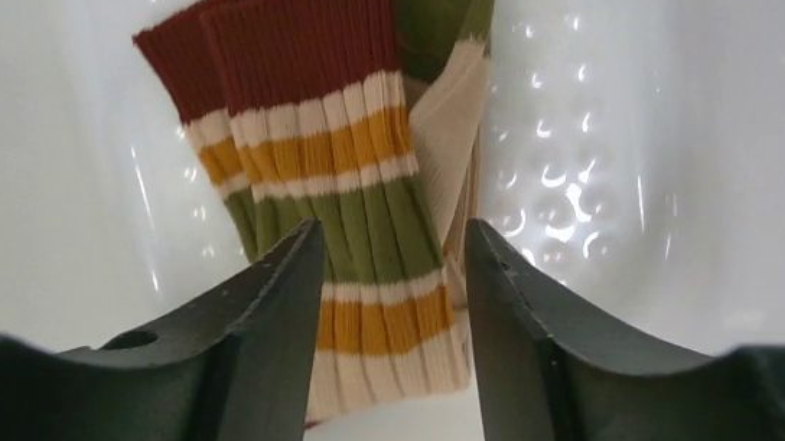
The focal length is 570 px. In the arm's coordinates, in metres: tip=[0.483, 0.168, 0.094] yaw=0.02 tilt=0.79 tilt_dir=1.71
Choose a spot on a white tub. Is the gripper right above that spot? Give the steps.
White tub: at (697, 18)
Spot straight below the gripper: (409, 202)
Offset right in the picture: about 0.097 m
Offset up in the picture: about 0.063 m
Picture right, in the arm's axes = (cos(yaw), sin(yaw)) = (cos(0.02), sin(0.02)) = (1.000, 0.020)
Picture up, in the arm's axes = (-sin(yaw), cos(yaw)) = (-0.020, 1.000)
Move = offset right * picture right + offset up * picture up = 0.097 * (1.000, 0.020) + 0.063 * (-0.020, 1.000) = (0.096, 0.065) m
New position = tip + move = (0.483, 0.168) + (0.096, 0.065) = (0.579, 0.233) m
Length of the move = sqrt(0.096^2 + 0.065^2) = 0.116 m
Lined up (within 0.02 m)? 0.116 >= 0.02, so no
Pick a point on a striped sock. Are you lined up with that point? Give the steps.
Striped sock: at (336, 176)
Spot straight below the gripper: (409, 202)
Offset right in the picture: about -0.024 m
Offset up in the picture: about 0.007 m
Picture right, in the arm's axes = (cos(yaw), sin(yaw)) = (cos(0.02), sin(0.02)) = (1.000, 0.020)
Picture up, in the arm's axes = (-sin(yaw), cos(yaw)) = (-0.020, 1.000)
Move = offset right * picture right + offset up * picture up = -0.024 * (1.000, 0.020) + 0.007 * (-0.020, 1.000) = (-0.024, 0.007) m
New position = tip + move = (0.483, 0.168) + (-0.024, 0.007) = (0.459, 0.175) m
Length of the move = sqrt((-0.024)^2 + 0.007^2) = 0.025 m
Lined up (within 0.02 m)? 0.025 >= 0.02, so no
